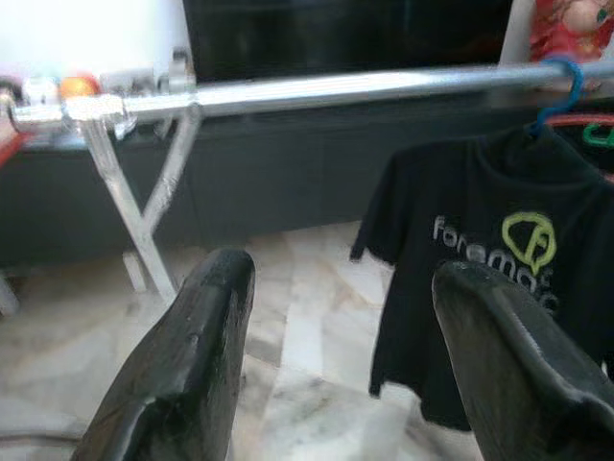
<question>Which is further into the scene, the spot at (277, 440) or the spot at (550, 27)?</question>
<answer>The spot at (550, 27)</answer>
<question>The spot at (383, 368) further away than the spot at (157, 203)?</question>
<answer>Yes</answer>
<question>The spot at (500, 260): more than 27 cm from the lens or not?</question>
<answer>Yes</answer>
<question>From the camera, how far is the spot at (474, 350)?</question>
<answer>8.0 cm</answer>
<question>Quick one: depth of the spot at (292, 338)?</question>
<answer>120.3 cm</answer>
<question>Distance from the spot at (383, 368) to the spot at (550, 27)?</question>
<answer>123.6 cm</answer>
